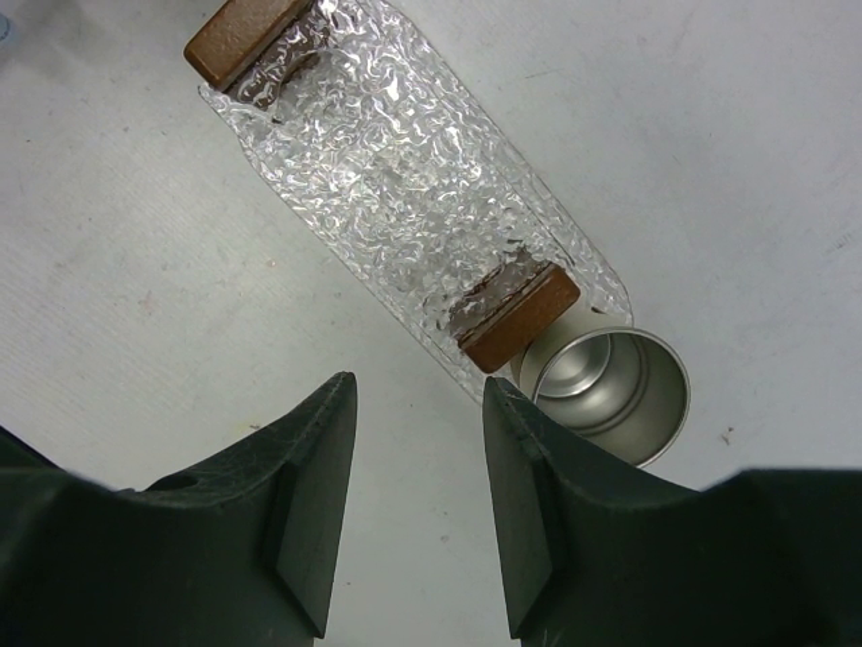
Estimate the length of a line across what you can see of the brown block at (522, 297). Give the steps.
Actual size ≈ 5.7 cm
Edge pixels: (464, 351), (556, 266)
Size in the image = √((556 - 464)² + (351 - 266)²) = 125 px
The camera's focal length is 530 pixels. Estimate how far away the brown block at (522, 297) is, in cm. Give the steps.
Depth = focal length · actual size / size in the image = 530 · 5.7 / 125 = 24.2 cm
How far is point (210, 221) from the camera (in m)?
0.304
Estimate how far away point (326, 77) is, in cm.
28.3
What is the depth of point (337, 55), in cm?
28.2
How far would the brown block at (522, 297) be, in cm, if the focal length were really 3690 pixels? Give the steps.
Depth = focal length · actual size / size in the image = 3690 · 5.7 / 125 = 168.3 cm
